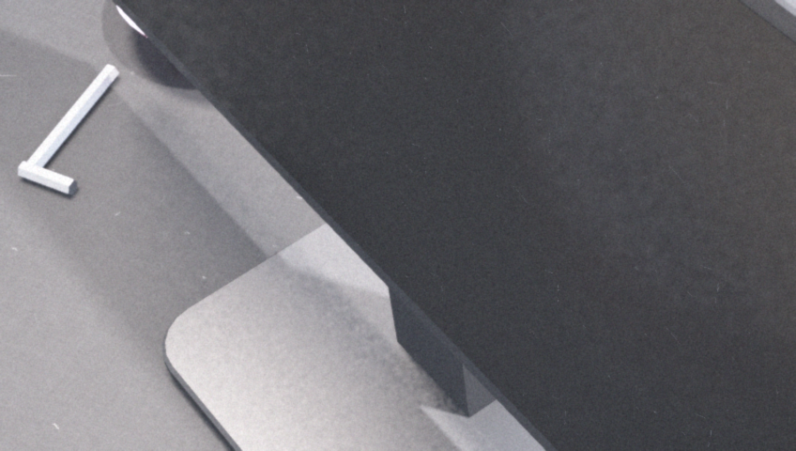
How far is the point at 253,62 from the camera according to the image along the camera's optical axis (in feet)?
2.623

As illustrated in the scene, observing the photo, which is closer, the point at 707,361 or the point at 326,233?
the point at 707,361

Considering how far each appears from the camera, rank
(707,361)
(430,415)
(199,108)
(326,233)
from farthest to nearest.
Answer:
(199,108) > (326,233) > (430,415) > (707,361)

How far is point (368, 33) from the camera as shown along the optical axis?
26.41 inches

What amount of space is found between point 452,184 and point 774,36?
9.52 inches

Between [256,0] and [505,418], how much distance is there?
22.2 centimetres

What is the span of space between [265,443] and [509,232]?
232mm

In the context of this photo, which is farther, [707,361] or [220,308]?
[220,308]

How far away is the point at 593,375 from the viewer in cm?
66.3

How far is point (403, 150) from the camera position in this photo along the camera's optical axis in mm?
704

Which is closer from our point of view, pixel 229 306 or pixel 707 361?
pixel 707 361

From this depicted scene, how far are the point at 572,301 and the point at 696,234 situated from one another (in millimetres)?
110

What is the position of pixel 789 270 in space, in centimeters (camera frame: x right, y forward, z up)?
(10.5, 50.4, -1.2)

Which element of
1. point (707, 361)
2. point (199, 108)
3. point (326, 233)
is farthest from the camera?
point (199, 108)

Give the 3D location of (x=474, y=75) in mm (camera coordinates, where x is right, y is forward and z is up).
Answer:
(25, 612, 49)

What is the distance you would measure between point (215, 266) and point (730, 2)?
0.503 m

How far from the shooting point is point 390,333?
0.877m

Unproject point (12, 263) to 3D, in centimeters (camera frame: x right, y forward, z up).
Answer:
(-19.2, 94.1, -1.9)

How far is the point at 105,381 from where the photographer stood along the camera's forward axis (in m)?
0.889

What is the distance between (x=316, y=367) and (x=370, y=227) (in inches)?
4.29

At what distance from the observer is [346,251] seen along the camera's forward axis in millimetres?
911

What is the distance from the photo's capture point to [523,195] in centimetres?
63.1

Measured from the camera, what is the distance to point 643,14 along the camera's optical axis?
0.498 metres
